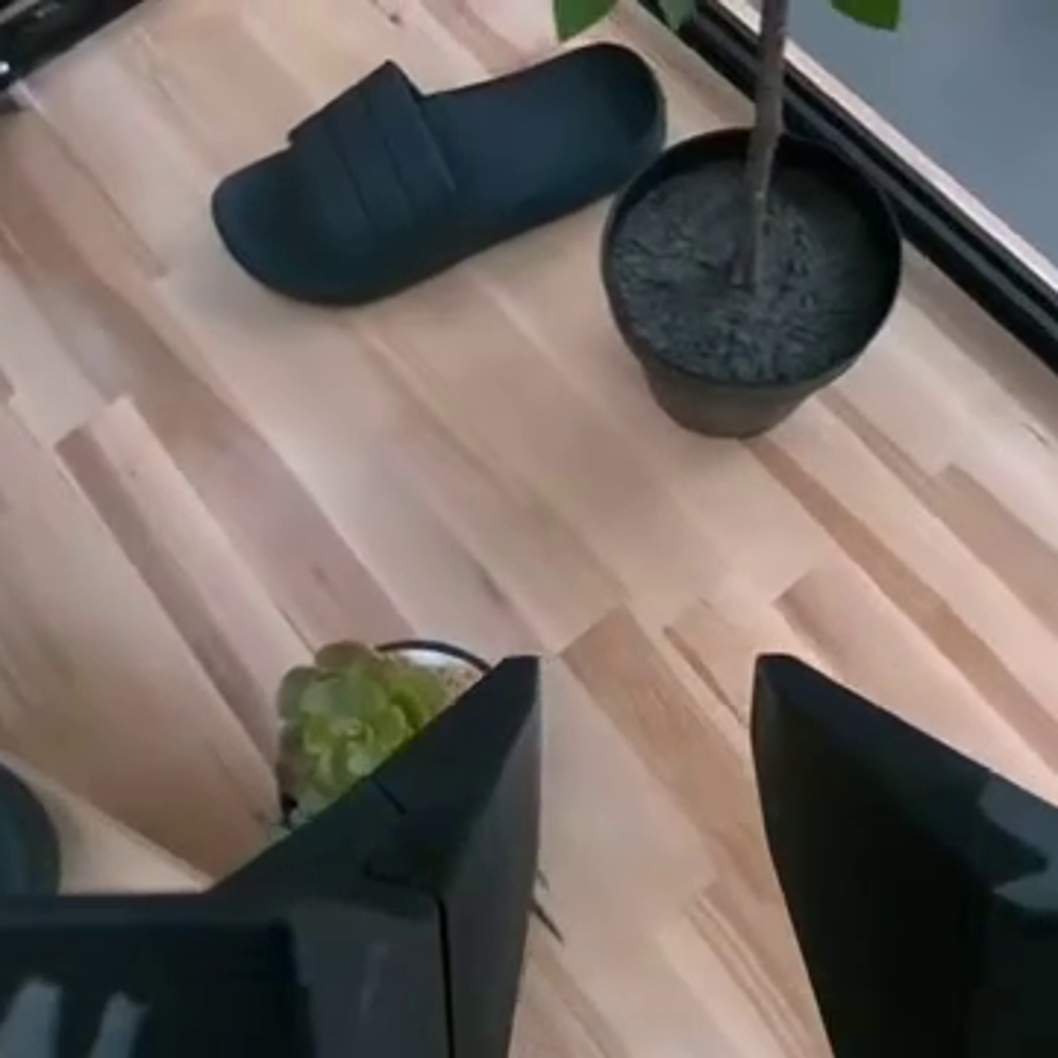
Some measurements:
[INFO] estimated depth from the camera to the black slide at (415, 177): 0.48m
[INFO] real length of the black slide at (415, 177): 0.24m
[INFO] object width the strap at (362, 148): 0.07m
